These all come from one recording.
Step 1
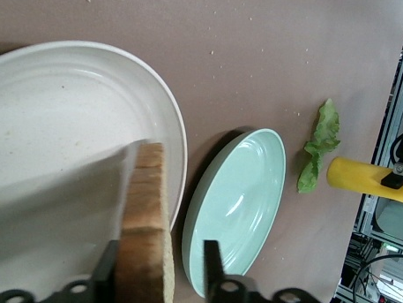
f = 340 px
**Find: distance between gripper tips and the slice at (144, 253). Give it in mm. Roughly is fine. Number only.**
32

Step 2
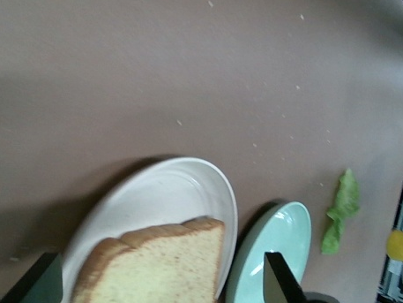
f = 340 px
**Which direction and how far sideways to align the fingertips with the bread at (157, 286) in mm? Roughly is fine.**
13 to the left

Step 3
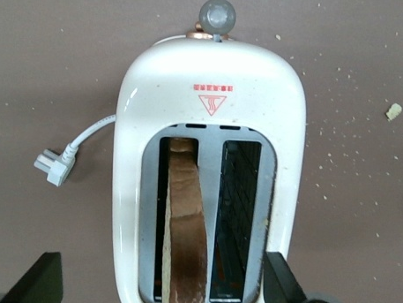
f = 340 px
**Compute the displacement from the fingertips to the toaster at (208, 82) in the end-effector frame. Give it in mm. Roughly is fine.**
24 to the right, then 87 up, then 52 forward

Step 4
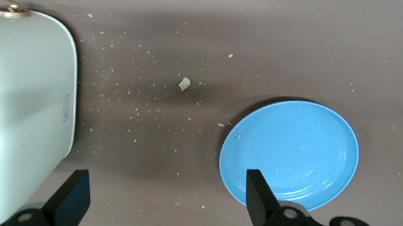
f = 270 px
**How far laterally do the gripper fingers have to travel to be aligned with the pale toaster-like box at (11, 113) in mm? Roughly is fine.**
152 to the left

